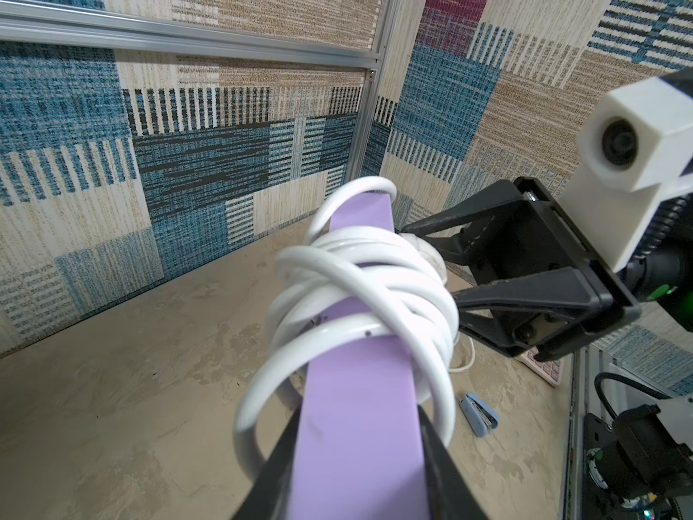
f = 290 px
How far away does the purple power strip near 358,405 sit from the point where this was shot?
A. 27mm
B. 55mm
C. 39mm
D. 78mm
D
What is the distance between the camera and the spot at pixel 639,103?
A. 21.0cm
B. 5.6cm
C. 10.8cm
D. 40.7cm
C
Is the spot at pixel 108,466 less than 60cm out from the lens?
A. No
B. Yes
B
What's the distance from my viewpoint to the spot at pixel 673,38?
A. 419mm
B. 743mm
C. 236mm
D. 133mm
A
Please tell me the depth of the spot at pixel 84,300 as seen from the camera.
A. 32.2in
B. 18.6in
B
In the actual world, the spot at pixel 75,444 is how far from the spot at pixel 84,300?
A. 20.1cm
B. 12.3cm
A
